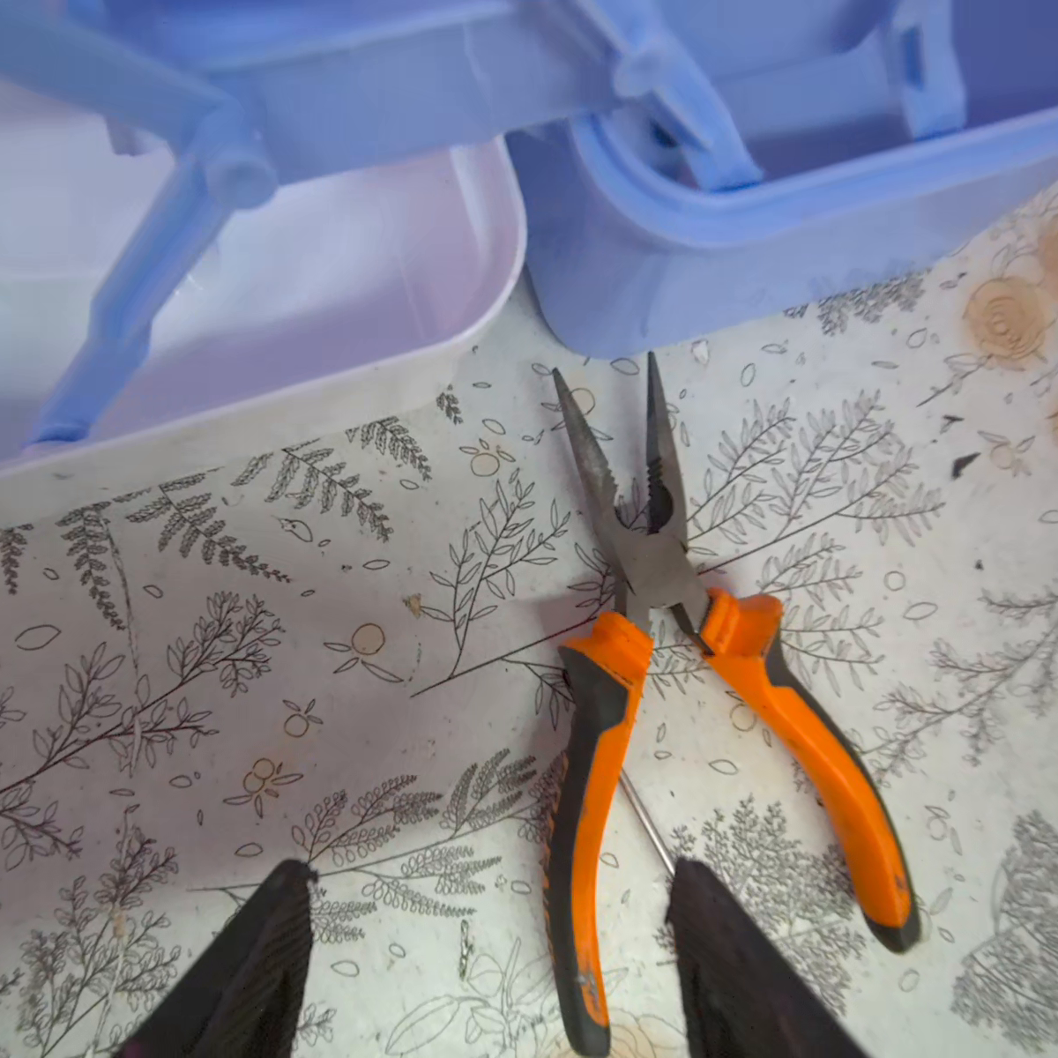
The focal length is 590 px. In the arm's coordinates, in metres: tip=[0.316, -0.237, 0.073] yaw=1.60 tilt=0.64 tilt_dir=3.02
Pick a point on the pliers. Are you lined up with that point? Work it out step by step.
Pliers: at (733, 626)
Spot straight below the gripper: (463, 801)
Offset right in the picture ≈ 0.068 m
Offset up in the picture ≈ 0.042 m
Picture right, in the arm's axes = (cos(yaw), sin(yaw)) = (cos(1.60), sin(1.60)) = (-0.029, 1.000)
Picture up, in the arm's axes = (-sin(yaw), cos(yaw)) = (-1.000, -0.029)
Move = offset right × picture right + offset up × picture up = 0.068 × (-0.029, 1.000) + 0.042 × (-1.000, -0.029) = (-0.044, 0.067) m
Goal = tip + move = (0.316, -0.237) + (-0.044, 0.067) = (0.272, -0.170) m
Length of the move = √((-0.044)² + 0.067²) = 0.080 m
Lined up (within 0.02 m)? 0.080 ≥ 0.02, so no
